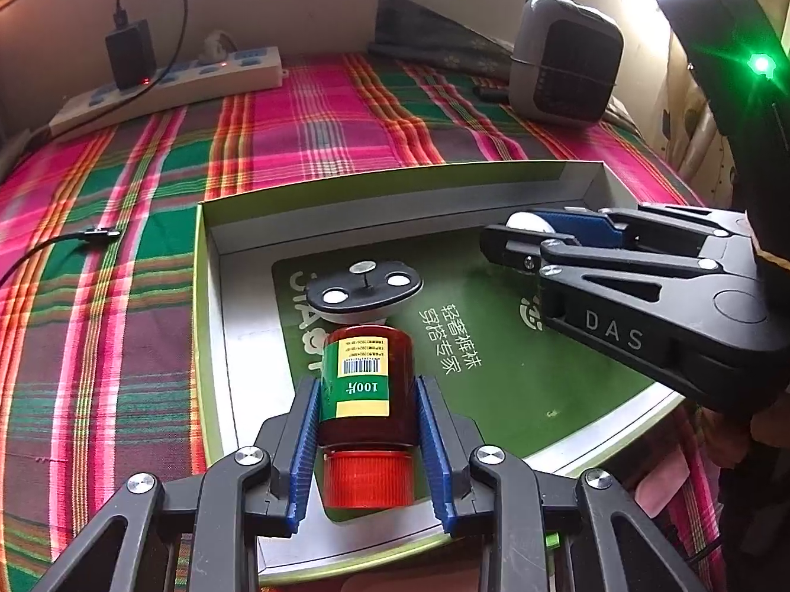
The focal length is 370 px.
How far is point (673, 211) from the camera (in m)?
0.125
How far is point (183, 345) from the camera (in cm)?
14.2
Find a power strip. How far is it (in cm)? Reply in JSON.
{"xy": [177, 89], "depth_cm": 27.0}
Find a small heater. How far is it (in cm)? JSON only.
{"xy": [567, 59], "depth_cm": 24.1}
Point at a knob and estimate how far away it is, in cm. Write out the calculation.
Position in the image: (363, 290)
Endpoints: (314, 310), (417, 271)
Size in pixels = sqrt((417 - 314)^2 + (310 - 271)^2) = 110 px
Actual size: about 4.5 cm
Distance = focal length * actual size / size in pixels = 370 * 4.5 / 110 = 15.1 cm
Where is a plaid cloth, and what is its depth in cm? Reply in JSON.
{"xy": [70, 257], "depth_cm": 16.6}
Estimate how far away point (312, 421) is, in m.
0.097
